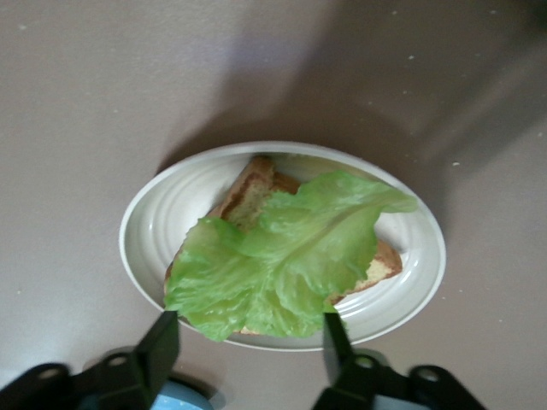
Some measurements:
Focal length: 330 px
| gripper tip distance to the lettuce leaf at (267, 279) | 1 inch. |
